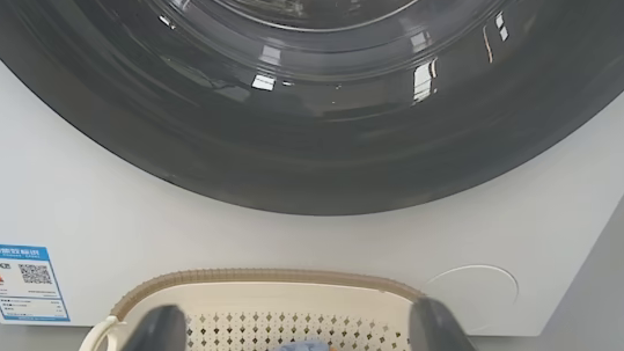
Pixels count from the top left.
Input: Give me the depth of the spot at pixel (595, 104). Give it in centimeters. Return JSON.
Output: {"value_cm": 38.0}
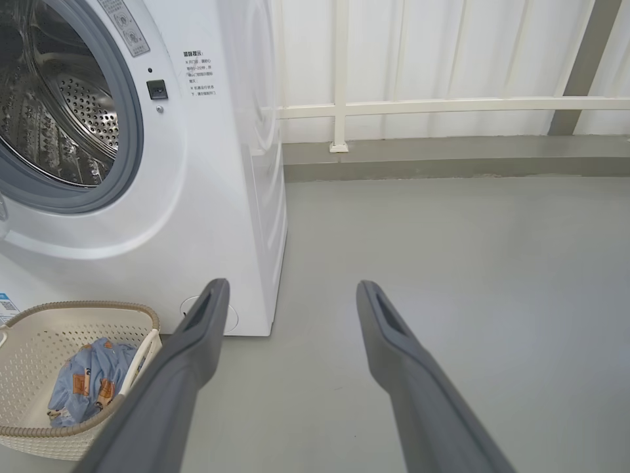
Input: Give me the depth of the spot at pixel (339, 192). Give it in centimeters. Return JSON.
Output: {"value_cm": 110.7}
